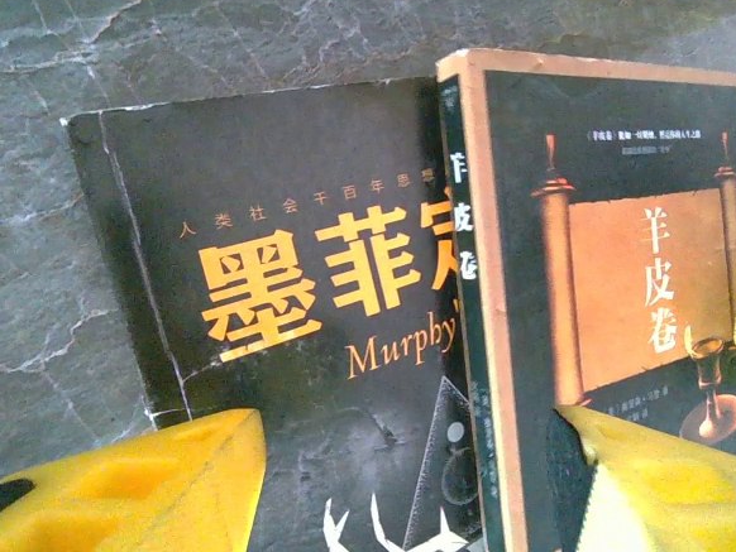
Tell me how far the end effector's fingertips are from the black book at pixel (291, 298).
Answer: approx. 4.5 centimeters
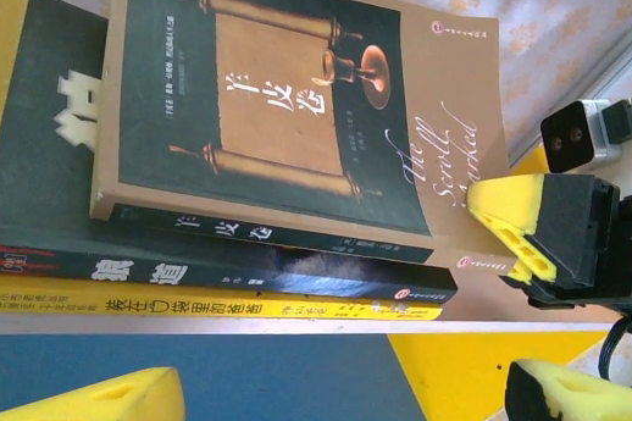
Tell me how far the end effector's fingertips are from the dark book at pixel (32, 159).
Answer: approx. 12.6 centimeters
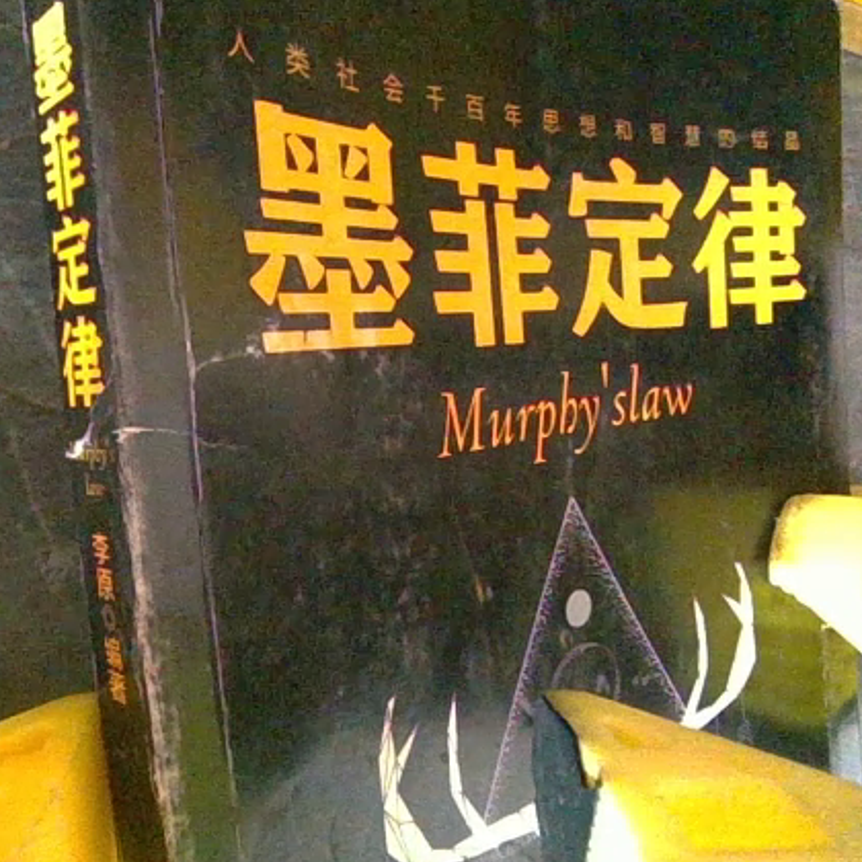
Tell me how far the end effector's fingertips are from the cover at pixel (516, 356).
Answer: approx. 5.5 centimeters
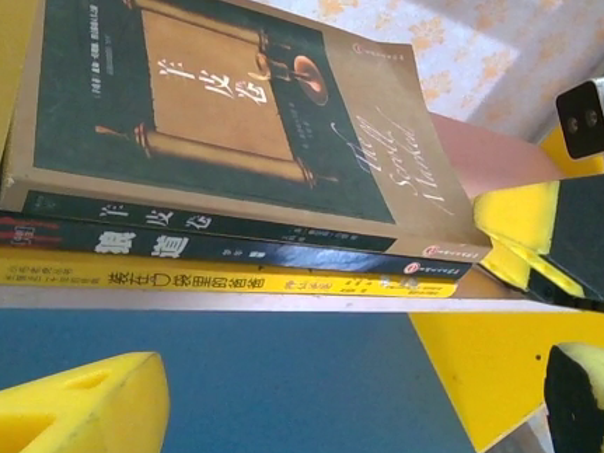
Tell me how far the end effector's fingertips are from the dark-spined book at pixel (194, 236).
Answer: approx. 11.4 centimeters
